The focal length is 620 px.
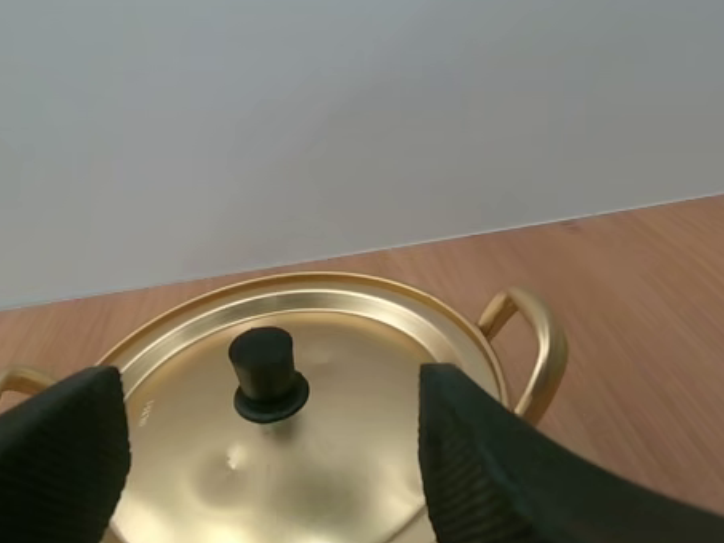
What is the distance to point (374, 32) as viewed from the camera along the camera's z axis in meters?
0.371

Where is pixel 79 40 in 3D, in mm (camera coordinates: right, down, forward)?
(-166, -135, 349)

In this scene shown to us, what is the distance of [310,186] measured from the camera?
422 mm

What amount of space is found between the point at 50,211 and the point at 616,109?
1.274ft

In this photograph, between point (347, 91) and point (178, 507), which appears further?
point (347, 91)

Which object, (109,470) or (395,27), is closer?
(109,470)

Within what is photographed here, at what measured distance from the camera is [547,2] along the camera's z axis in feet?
1.233

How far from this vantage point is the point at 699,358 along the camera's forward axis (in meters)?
0.324

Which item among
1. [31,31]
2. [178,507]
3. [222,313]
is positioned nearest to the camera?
[178,507]

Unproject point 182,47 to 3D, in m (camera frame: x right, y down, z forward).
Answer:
(-0.107, -0.134, 0.359)

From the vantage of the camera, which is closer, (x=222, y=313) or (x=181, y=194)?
(x=222, y=313)

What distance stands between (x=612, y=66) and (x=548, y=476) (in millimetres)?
394

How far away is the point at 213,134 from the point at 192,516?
26.3 cm

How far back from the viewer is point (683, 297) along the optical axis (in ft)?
1.203

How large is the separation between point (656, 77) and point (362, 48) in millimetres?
200

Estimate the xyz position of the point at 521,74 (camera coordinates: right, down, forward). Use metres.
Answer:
(0.103, -0.128, 0.399)

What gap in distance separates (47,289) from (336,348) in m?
0.285

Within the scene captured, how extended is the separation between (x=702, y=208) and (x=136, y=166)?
1.298 feet

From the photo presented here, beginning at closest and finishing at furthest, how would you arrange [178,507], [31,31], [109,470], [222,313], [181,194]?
[109,470] < [178,507] < [222,313] < [31,31] < [181,194]

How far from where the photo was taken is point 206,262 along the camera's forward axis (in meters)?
0.442

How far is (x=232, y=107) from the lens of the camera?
0.385 meters

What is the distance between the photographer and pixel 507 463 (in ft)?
0.249

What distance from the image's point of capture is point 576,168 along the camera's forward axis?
1.450 ft
